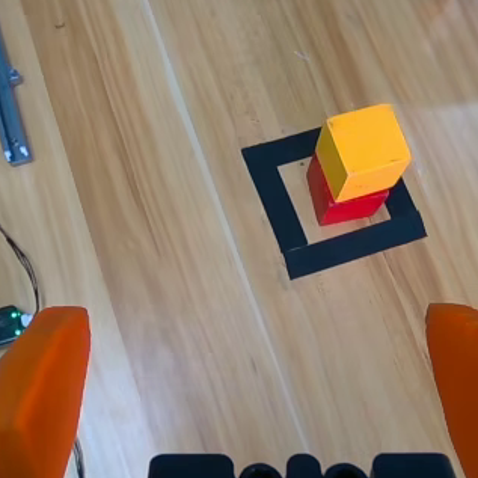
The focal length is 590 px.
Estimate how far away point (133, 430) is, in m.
0.376
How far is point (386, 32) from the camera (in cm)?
45.0
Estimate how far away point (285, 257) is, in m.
0.406
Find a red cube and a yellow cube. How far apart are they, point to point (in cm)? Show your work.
Red cube: pixel (355, 208), depth ≈ 39.1 cm
Yellow cube: pixel (362, 145), depth ≈ 34.0 cm
Offset across the image ≈ 3.0 cm
Depth offset = 39.1 − 34.0 = 5.1 cm
Straight-line distance = √(offset across the image² + depth offset²) = √(3.0² + 5.1²) = 5.9 cm
